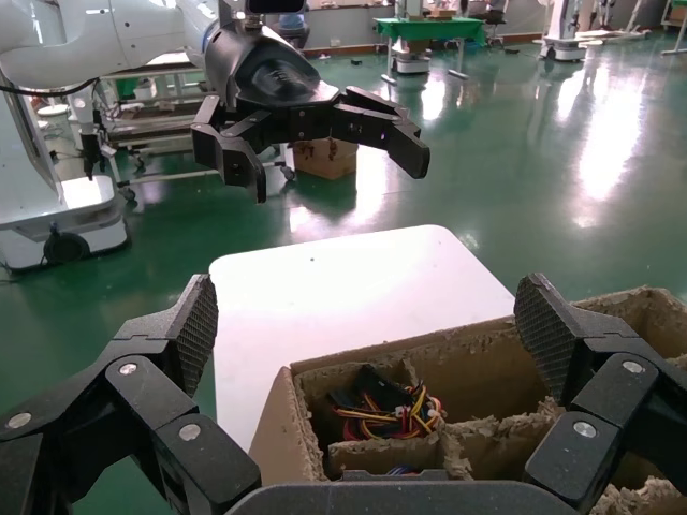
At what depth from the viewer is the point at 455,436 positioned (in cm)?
35.5

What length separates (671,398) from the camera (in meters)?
0.096

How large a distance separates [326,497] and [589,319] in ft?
0.286

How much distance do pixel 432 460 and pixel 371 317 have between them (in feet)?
1.640

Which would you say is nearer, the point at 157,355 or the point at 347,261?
the point at 157,355

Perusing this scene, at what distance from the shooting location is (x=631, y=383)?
0.307ft

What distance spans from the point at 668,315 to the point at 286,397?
14.95 inches

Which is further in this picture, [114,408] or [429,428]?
[429,428]

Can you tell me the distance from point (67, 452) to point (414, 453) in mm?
306

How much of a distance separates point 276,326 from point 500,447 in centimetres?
52.2

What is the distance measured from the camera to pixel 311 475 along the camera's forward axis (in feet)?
1.008

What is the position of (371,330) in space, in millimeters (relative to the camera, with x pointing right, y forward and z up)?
(49, 823, -129)

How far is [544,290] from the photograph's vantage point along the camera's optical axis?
13.3 cm

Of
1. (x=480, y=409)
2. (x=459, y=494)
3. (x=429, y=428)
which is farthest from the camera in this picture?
(x=480, y=409)

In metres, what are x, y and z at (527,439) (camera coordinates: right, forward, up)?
(0.147, 0.375, -0.146)

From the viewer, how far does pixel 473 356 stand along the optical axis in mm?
448

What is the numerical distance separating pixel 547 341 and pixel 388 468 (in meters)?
0.264

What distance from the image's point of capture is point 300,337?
31.91 inches

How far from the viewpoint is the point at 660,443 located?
9.4cm

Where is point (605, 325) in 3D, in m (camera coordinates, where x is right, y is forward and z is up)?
(0.065, 0.117, -0.017)

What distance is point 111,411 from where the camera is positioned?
92 millimetres

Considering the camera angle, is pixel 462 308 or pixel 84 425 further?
pixel 462 308

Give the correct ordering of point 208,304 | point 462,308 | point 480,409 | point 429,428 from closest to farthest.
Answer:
point 208,304, point 429,428, point 480,409, point 462,308
